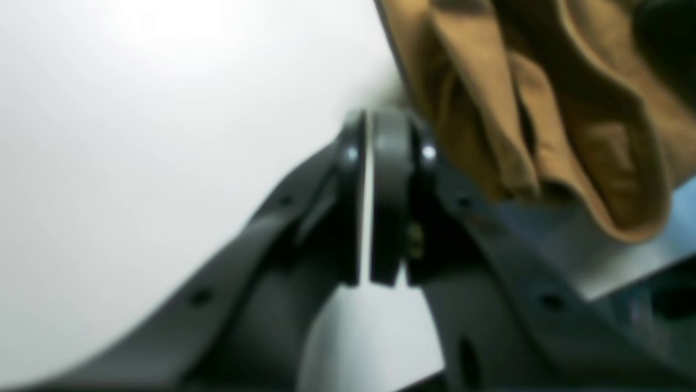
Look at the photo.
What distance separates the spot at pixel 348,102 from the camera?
7.0 inches
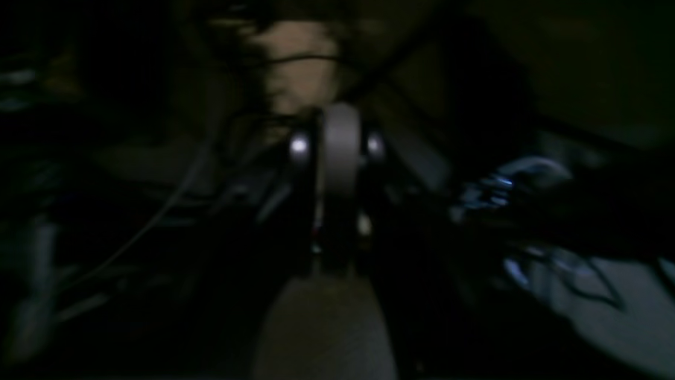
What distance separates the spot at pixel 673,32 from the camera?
26.9 inches
